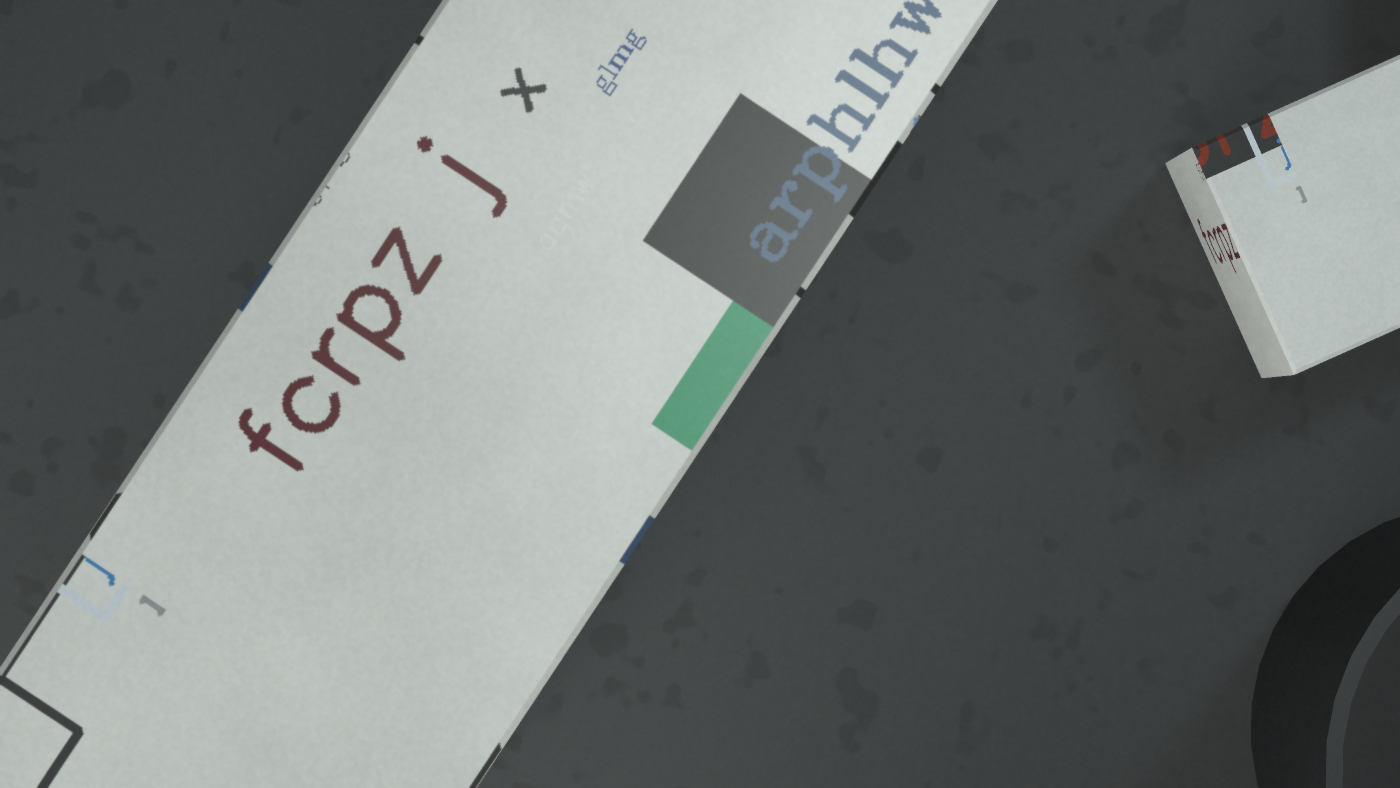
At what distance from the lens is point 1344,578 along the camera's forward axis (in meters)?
0.69

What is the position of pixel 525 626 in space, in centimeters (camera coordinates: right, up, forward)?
(-2.1, -2.8, 44.0)

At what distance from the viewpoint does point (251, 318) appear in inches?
17.33

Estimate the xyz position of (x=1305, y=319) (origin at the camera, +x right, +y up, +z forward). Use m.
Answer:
(0.116, 0.014, 0.687)

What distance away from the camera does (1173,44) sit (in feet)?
2.39

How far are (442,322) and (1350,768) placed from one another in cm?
33.7

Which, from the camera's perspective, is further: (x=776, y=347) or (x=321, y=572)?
(x=776, y=347)

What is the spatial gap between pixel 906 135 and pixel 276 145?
1.016 feet

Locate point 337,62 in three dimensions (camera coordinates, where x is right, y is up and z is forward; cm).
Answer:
(-7.4, 6.7, 72.9)

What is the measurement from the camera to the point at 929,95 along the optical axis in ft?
1.45

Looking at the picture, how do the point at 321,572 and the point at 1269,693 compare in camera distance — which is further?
the point at 1269,693

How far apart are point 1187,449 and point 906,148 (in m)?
0.08

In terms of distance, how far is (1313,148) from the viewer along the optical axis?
2.255 ft

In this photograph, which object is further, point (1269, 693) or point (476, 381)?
point (1269, 693)

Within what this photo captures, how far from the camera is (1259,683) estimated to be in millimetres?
723

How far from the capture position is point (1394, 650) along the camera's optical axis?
72.4cm

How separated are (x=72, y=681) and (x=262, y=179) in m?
0.30

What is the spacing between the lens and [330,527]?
17.31 inches

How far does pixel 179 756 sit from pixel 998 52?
13.20 inches

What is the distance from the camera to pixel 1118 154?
729 mm

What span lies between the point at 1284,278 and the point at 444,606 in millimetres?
290
